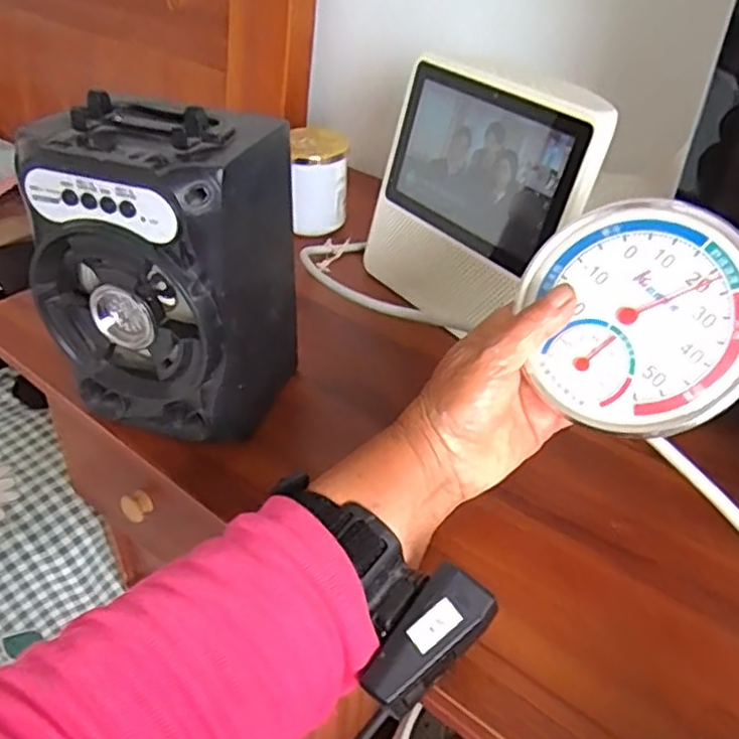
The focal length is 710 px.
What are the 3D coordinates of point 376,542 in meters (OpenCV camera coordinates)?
(0.003, 0.080, 0.327)

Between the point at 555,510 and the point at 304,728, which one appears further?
the point at 555,510

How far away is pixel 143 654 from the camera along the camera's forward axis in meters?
0.270

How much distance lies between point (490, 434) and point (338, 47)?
0.569 m

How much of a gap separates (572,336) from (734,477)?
16.2 centimetres

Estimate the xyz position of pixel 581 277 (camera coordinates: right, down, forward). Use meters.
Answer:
(0.114, -0.050, 0.383)

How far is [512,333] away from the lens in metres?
0.364

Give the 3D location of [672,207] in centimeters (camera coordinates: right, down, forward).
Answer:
(15.8, -8.5, 37.2)

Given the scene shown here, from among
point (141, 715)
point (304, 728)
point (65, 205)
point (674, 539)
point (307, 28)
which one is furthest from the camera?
point (307, 28)

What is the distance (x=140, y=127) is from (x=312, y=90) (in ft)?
1.429

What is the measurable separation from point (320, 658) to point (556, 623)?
0.142 m

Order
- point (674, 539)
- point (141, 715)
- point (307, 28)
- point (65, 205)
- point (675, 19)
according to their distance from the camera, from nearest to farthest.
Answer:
point (141, 715) < point (65, 205) < point (674, 539) < point (675, 19) < point (307, 28)

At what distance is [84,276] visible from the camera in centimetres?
42.4

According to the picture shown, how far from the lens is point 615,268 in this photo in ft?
1.232

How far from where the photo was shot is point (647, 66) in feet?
1.834

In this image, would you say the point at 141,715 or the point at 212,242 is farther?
the point at 212,242

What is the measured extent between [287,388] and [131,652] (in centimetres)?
25.3

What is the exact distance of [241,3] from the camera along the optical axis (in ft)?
2.431

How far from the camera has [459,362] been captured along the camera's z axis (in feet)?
1.215

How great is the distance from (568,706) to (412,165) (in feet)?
1.337

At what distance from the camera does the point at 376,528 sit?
13.08 inches

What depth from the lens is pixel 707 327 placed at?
1.150ft

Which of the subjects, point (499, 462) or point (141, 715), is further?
point (499, 462)
